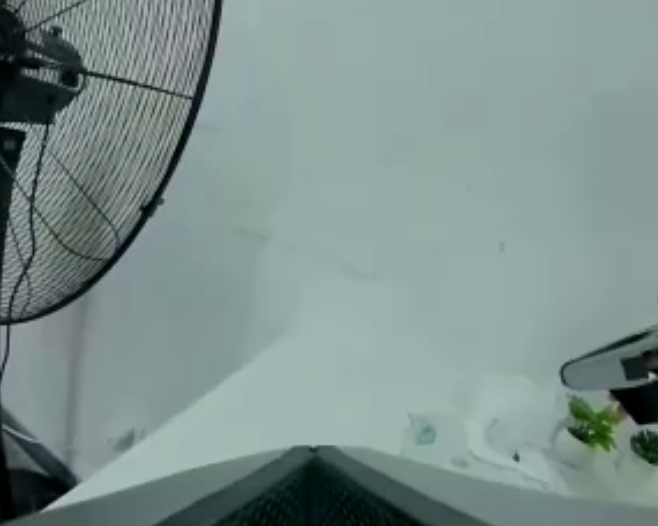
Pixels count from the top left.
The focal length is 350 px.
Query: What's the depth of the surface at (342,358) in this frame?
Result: The z-distance from the camera to the surface at (342,358) is 53.9 centimeters.
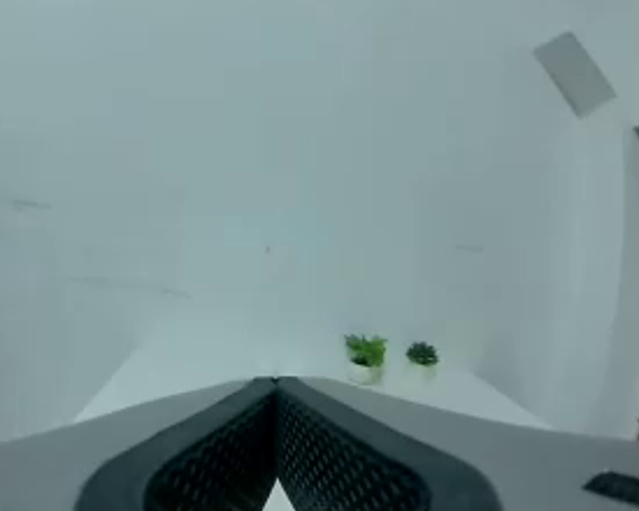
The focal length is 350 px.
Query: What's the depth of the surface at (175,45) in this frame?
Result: The z-distance from the camera to the surface at (175,45) is 64.0 centimeters.
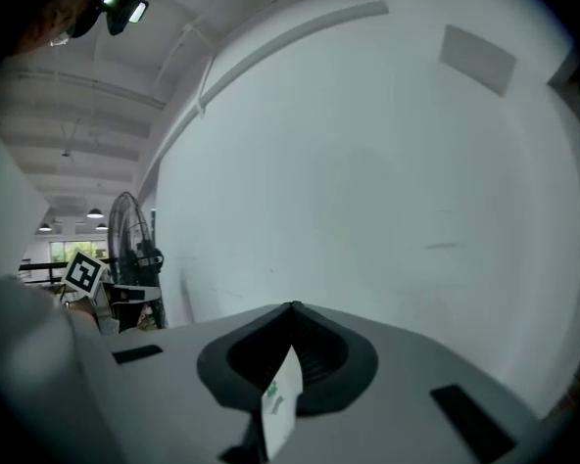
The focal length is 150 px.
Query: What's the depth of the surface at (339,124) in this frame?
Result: The z-distance from the camera to the surface at (339,124) is 35.5 centimeters.
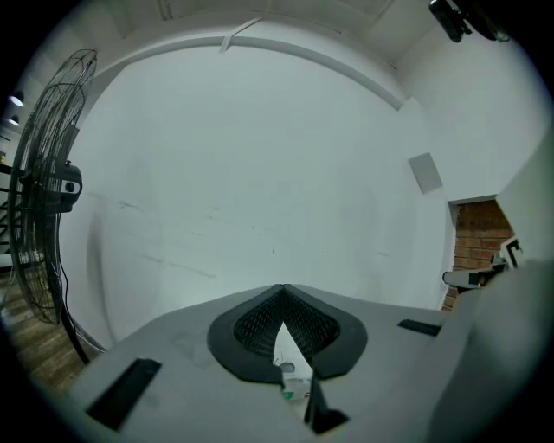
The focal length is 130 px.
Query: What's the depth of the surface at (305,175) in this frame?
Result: The z-distance from the camera to the surface at (305,175) is 41.1 centimeters.
